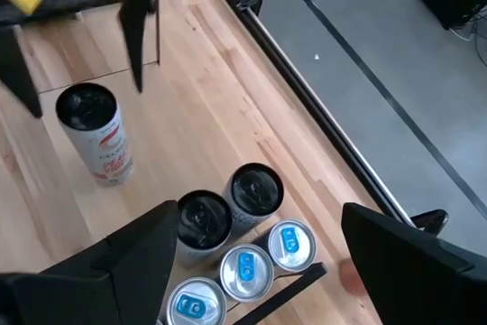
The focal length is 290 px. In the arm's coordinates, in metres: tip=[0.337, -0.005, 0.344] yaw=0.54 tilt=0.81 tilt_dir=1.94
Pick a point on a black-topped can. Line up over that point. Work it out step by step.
Black-topped can: pixel (253, 194)
Spot straight below the gripper: (215, 264)
Gap right in the image ≈ 0.032 m
Gap up in the image ≈ 0.063 m
Image right, in the arm's axes = (cos(yaw), sin(yaw)) = (cos(0.54), sin(0.54)) = (0.858, 0.514)
Image up, in the arm's axes = (-sin(yaw), cos(yaw)) = (-0.514, 0.858)
Move = gap right × image right + gap up × image up = 0.032 × (0.858, 0.514) + 0.063 × (-0.514, 0.858) = (-0.005, 0.071) m
Goal = tip + move = (0.337, -0.005) + (-0.005, 0.071) = (0.332, 0.066) m
Distance to move = √((-0.005)² + 0.071²) = 0.071 m
Lined up to begin with (within 0.02 m)? 0.071 ≥ 0.02, so no
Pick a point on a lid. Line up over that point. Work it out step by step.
Lid: pixel (247, 269)
Spot straight below the gripper: (215, 264)
Gap right in the image ≈ 0.029 m
Gap up in the image ≈ -0.004 m
Image right, in the arm's axes = (cos(yaw), sin(yaw)) = (cos(0.54), sin(0.54)) = (0.858, 0.514)
Image up, in the arm's axes = (-sin(yaw), cos(yaw)) = (-0.514, 0.858)
Move = gap right × image right + gap up × image up = 0.029 × (0.858, 0.514) + (-0.004) × (-0.514, 0.858) = (0.027, 0.011) m
Goal = tip + move = (0.337, -0.005) + (0.027, 0.011) = (0.364, 0.006) m
Distance to move = √(0.027² + 0.011²) = 0.029 m
Lined up to begin with (within 0.02 m)? 0.029 ≥ 0.02, so no
